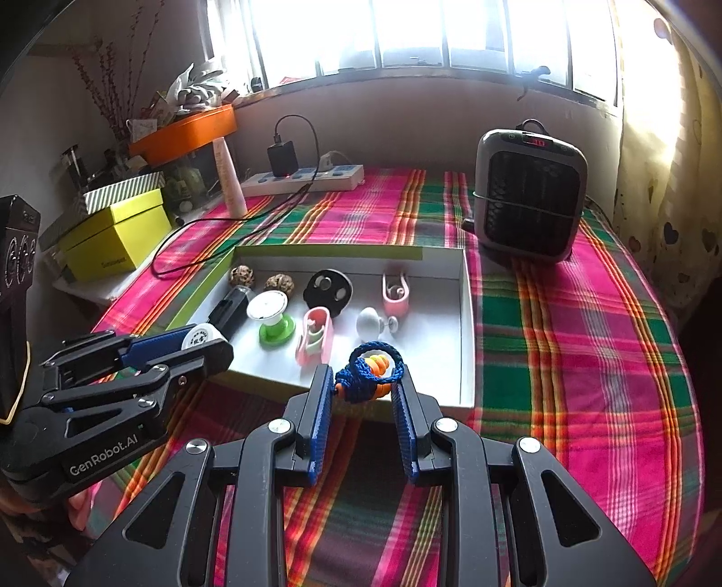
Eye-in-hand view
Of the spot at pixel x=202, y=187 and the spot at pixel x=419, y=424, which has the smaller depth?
The spot at pixel x=419, y=424
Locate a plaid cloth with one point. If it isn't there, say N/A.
x=586, y=361
